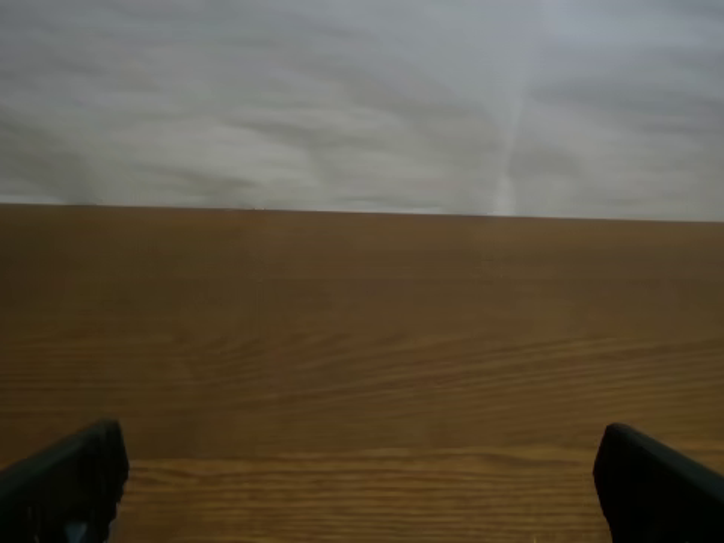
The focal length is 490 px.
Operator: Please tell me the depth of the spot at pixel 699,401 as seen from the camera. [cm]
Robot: Close to 37.5 cm.
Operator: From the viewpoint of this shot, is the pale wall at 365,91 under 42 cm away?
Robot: no
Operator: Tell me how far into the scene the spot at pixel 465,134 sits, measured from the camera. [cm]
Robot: 61.3 cm from the camera.
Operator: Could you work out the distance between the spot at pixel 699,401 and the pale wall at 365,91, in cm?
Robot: Roughly 45.0 cm in a straight line.
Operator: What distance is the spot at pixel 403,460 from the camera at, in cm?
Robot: The spot at pixel 403,460 sits about 30.7 cm away.
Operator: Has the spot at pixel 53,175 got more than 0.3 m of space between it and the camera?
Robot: yes
